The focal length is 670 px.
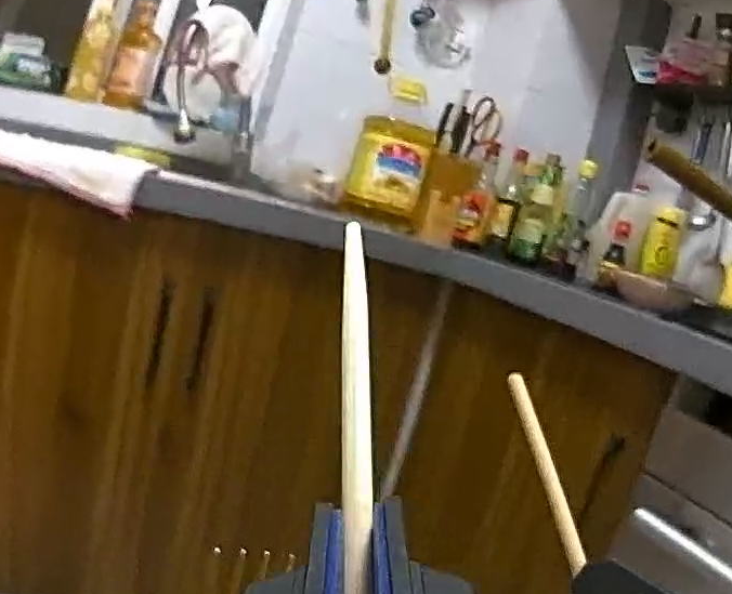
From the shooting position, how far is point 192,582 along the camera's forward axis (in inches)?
40.27

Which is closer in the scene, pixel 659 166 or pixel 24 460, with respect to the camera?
pixel 659 166

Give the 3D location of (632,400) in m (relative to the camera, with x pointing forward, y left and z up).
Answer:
(0.693, -0.296, -0.111)

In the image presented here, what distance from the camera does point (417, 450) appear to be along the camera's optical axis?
3.491 feet

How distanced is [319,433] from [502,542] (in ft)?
1.16

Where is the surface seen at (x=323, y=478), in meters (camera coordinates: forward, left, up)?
(1.072, 0.071, -0.299)

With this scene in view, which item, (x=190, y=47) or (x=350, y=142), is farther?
(x=350, y=142)

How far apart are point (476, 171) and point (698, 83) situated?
515mm

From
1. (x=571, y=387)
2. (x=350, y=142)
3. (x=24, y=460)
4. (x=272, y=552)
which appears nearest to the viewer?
(x=571, y=387)

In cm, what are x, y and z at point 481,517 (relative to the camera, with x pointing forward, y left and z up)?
(88.4, -16.2, -30.5)

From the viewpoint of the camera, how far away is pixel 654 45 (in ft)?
4.61

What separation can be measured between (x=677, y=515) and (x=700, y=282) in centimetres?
75.0

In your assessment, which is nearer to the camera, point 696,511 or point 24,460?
point 696,511

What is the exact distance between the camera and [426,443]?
1047mm

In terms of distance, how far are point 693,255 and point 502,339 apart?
61.8 centimetres

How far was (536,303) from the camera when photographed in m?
0.84

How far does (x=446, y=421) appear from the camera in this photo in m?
1.01

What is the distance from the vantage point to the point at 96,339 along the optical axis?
876mm

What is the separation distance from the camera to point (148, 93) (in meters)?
1.38

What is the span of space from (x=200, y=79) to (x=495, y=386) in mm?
776

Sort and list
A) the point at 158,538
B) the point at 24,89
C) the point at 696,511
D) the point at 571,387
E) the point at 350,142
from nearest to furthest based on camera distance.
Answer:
1. the point at 696,511
2. the point at 571,387
3. the point at 158,538
4. the point at 24,89
5. the point at 350,142

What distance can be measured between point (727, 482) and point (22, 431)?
0.90 metres

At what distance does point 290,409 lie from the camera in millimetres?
1018
